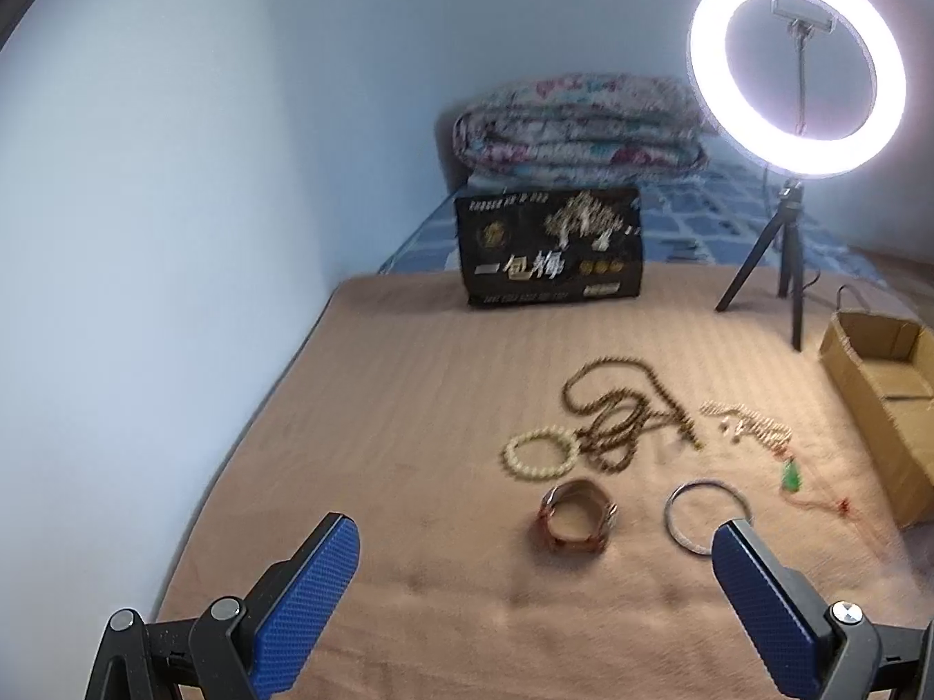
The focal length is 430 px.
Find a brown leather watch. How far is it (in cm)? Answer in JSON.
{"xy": [569, 491], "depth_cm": 33.1}
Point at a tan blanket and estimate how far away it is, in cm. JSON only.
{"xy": [611, 687], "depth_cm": 22.0}
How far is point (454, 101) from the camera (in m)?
1.118
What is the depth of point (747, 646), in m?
0.223
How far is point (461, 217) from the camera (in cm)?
49.7
